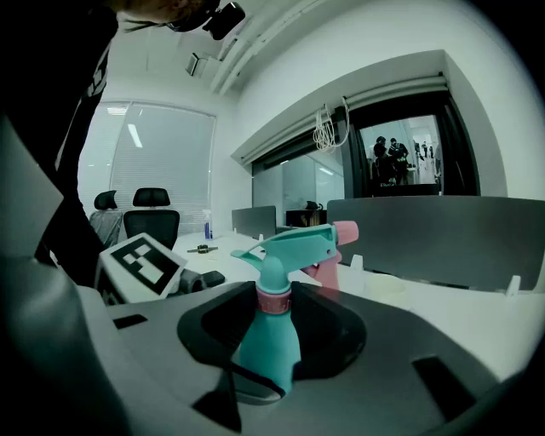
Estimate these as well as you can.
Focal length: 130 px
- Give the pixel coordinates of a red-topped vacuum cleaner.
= Not in frame
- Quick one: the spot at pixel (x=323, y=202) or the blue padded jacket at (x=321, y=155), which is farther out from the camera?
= No blue padded jacket in this image
